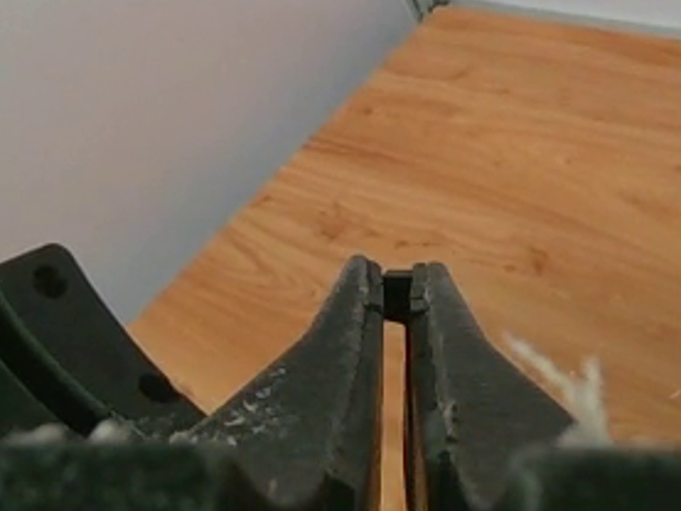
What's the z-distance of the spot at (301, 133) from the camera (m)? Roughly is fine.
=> 0.92 m
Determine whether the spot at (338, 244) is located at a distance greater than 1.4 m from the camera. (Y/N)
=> N
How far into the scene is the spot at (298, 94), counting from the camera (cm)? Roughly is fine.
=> 90 cm
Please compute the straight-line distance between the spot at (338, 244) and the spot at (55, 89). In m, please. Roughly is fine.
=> 0.25 m
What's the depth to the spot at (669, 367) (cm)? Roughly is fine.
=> 56 cm
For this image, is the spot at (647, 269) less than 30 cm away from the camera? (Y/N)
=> N
